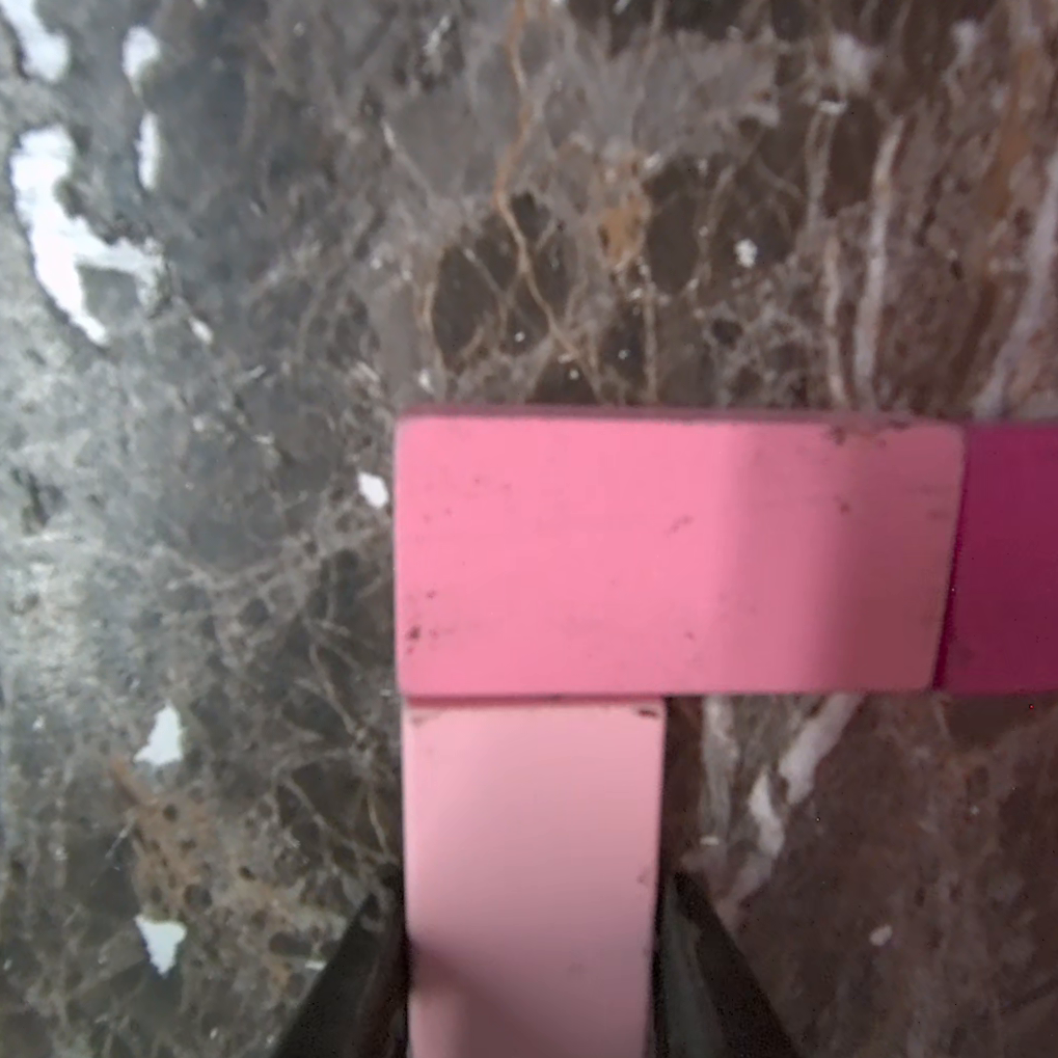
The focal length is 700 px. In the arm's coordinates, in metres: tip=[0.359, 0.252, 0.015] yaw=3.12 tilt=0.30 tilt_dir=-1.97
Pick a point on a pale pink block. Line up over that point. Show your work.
Pale pink block: pixel (534, 796)
Spot straight below the gripper: (533, 908)
Gap right in the picture: about -0.001 m
Gap up in the picture: about 0.023 m
Picture right, in the arm's axes = (cos(yaw), sin(yaw)) = (cos(3.12), sin(3.12)) = (-1.000, 0.022)
Picture up, in the arm's axes = (-sin(yaw), cos(yaw)) = (-0.022, -1.000)
Move = gap right * picture right + gap up * picture up = -0.001 * (-1.000, 0.022) + 0.023 * (-0.022, -1.000) = (0.000, -0.023) m
Target = tip + move = (0.359, 0.252) + (0.000, -0.023) = (0.359, 0.229) m
Length of the move = sqrt(0.000^2 + (-0.023)^2) = 0.023 m
Lined up before moving (within 0.02 m)? 0.023 >= 0.02, so no
